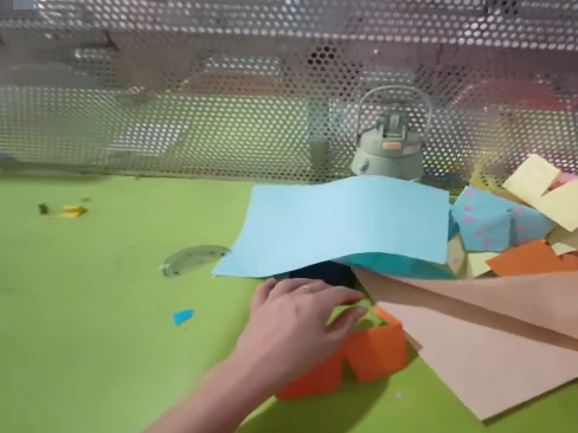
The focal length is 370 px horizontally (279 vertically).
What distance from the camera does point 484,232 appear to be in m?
0.430

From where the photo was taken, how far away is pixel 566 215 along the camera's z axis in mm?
393

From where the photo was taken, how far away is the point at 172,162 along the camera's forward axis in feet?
2.641

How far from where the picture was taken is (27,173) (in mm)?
784

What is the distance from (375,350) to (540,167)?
1.145 ft

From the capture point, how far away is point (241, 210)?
0.612m

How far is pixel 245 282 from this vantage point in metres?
0.458

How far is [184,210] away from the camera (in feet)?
2.063

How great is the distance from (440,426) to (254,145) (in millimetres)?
775

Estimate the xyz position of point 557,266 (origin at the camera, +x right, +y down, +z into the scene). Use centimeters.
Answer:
(33.1, 7.7, 40.6)

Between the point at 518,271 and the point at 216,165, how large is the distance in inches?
23.32

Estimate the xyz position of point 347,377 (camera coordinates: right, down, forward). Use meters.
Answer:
(0.050, 0.189, 0.306)

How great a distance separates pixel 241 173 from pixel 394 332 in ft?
1.696

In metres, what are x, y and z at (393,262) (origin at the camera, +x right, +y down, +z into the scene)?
(0.119, 0.068, 0.408)

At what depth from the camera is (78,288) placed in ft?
1.569

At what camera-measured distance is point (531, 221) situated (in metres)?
0.432
